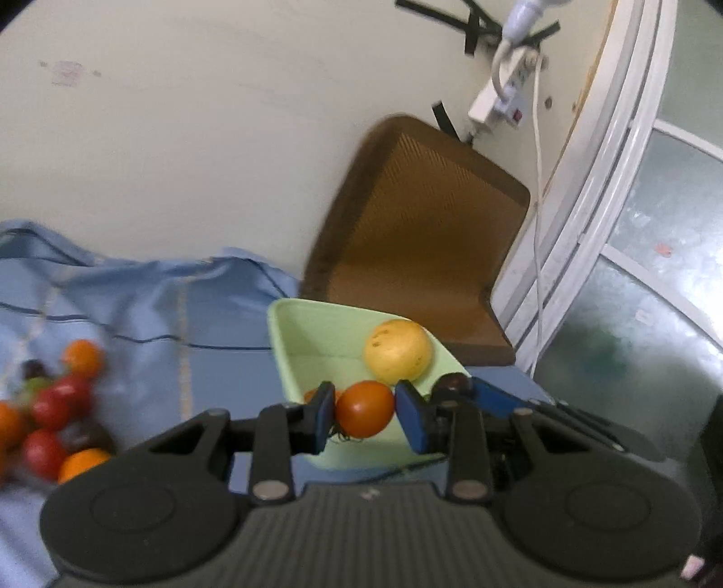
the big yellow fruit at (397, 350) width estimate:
6.3 cm
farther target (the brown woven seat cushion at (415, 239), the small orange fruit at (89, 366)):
the brown woven seat cushion
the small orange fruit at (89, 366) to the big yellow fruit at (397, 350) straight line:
25.1 cm
